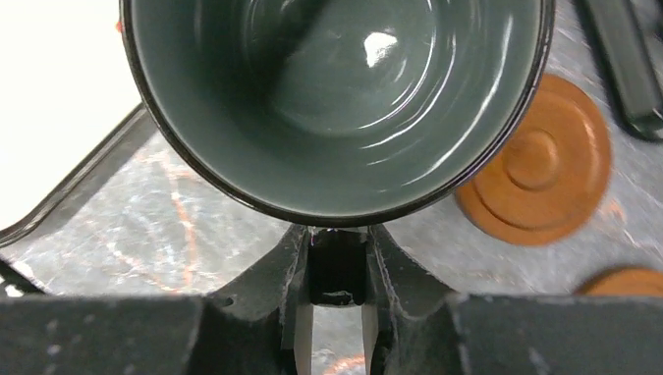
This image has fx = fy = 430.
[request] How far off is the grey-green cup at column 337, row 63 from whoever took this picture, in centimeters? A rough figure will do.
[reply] 15 centimeters or so.
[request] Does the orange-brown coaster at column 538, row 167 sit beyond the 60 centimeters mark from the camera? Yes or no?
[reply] No.
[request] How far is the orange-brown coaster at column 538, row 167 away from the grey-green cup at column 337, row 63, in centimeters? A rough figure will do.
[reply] Roughly 18 centimeters.
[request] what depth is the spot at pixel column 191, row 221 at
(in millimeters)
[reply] It's roughly 250 millimeters from the lens.
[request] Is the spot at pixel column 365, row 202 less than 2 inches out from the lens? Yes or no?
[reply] No.
